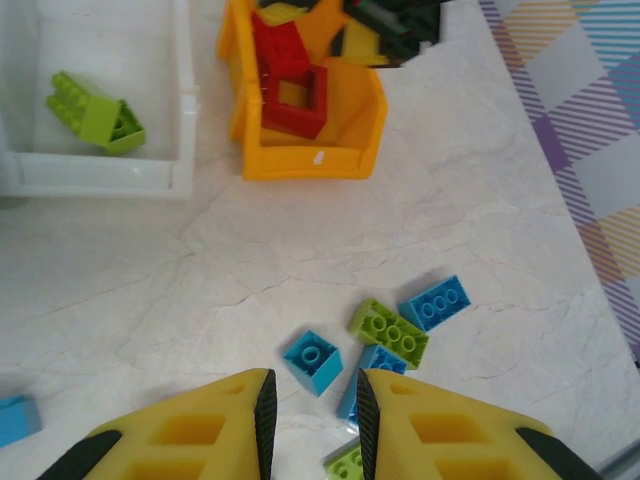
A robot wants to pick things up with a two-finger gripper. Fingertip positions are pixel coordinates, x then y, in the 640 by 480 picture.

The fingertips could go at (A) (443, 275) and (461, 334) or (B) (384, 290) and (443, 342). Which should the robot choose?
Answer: B

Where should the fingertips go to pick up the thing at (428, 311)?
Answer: [[398, 288], [423, 364]]

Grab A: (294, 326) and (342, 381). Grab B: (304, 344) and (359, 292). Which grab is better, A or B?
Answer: A

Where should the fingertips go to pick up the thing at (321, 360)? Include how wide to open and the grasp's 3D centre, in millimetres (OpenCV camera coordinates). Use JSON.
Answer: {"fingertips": [[286, 388], [333, 338]], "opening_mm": 55, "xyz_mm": [-2, 95, 308]}

